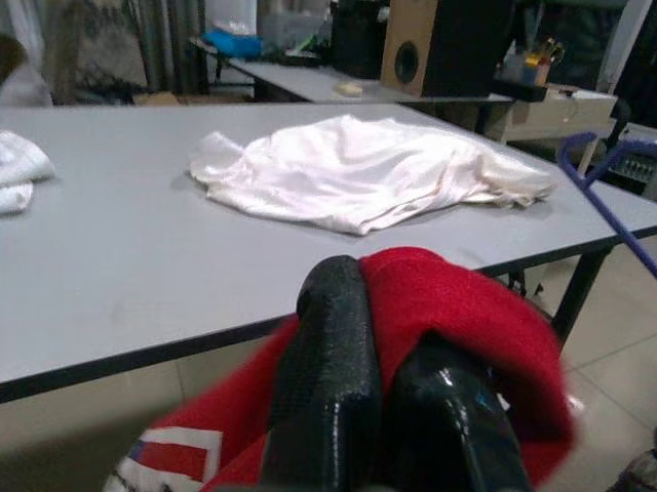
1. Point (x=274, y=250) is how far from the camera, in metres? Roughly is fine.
0.41 metres
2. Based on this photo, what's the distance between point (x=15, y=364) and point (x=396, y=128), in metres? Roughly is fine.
0.58 metres
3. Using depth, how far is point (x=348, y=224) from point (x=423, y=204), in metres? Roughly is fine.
0.12 metres
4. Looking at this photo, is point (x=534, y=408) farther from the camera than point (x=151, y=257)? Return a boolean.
False
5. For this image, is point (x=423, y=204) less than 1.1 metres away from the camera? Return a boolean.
True
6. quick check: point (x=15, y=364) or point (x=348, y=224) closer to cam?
Point (x=15, y=364)
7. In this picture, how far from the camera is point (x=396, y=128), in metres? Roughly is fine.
0.68 metres
